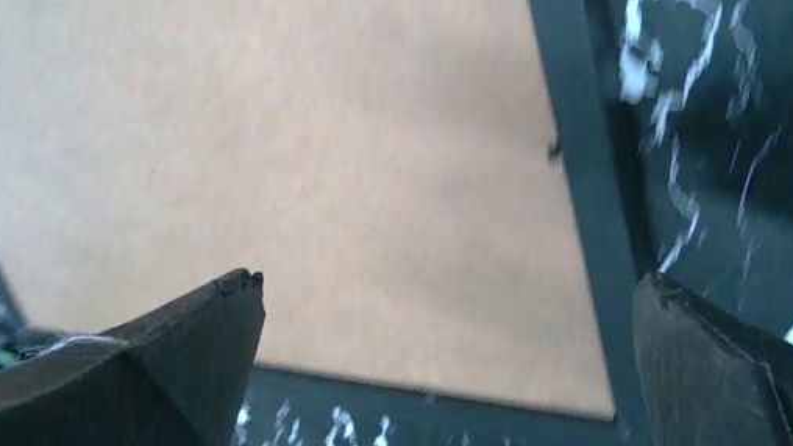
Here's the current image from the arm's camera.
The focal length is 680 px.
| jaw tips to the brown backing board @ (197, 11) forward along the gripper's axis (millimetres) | 132 |
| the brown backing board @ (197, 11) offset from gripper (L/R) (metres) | left by 0.09 |
